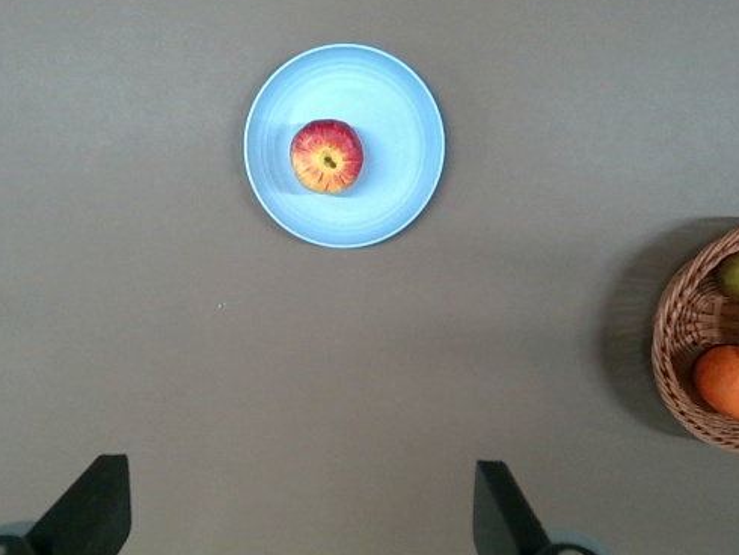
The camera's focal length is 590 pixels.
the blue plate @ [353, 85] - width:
7.8in
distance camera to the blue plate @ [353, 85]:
22.9in
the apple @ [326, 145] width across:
2.6in
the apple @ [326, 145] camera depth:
21.2in
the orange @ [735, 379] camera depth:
22.3in
